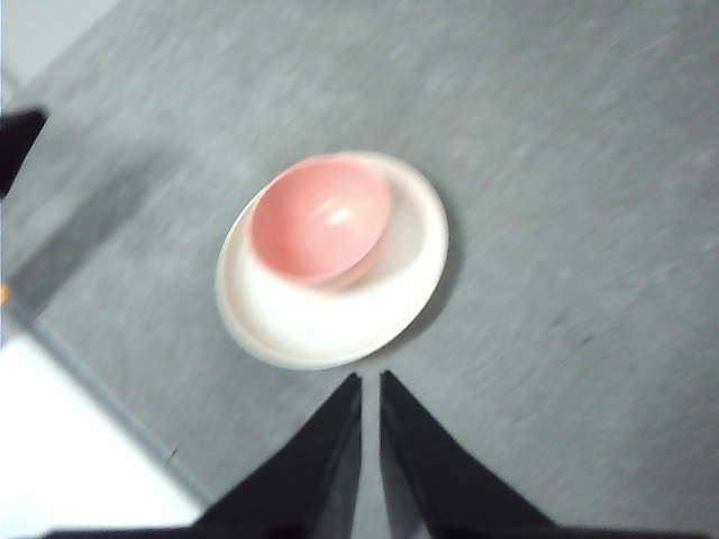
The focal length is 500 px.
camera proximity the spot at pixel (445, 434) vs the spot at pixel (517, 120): spot at pixel (445, 434)
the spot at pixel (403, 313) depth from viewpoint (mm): 409
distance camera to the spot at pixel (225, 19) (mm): 674
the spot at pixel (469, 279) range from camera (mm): 417
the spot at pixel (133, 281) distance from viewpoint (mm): 502
